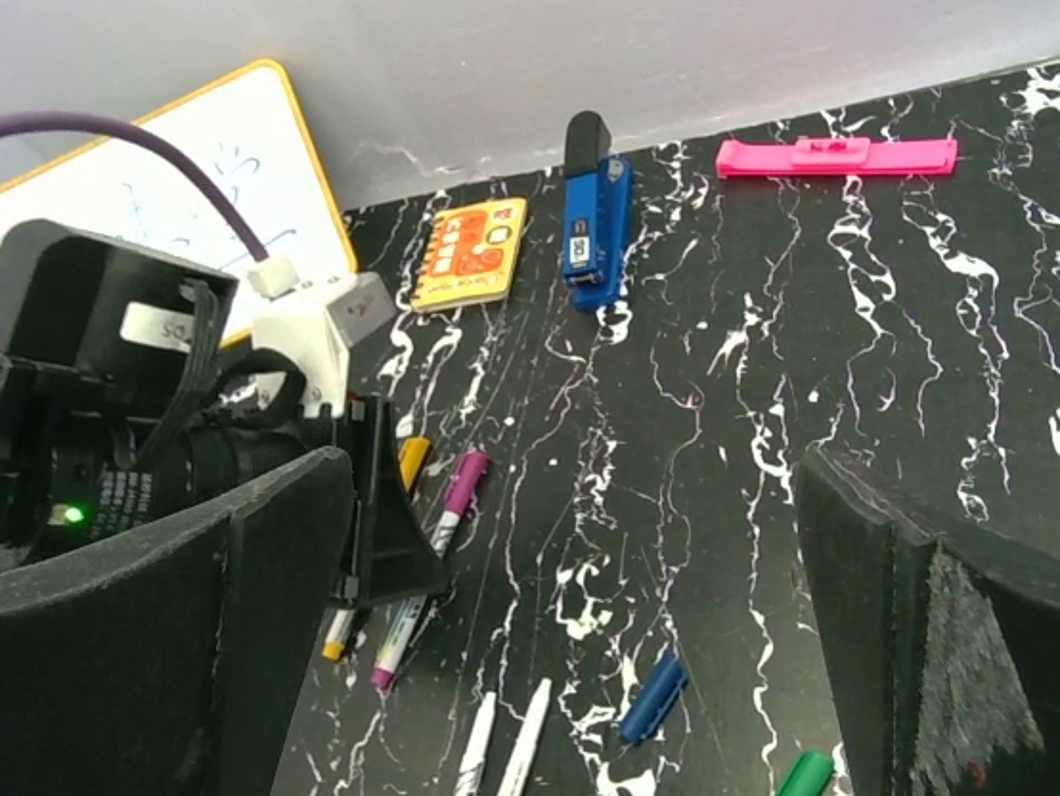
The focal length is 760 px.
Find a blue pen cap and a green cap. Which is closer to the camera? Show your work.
Blue pen cap: at (657, 697), depth ≈ 34.0 cm
Green cap: at (810, 773), depth ≈ 30.0 cm
Comparison: 30.0 < 34.0
Answer: green cap
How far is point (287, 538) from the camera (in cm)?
11.6
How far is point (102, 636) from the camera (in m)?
0.072
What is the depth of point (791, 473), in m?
0.393
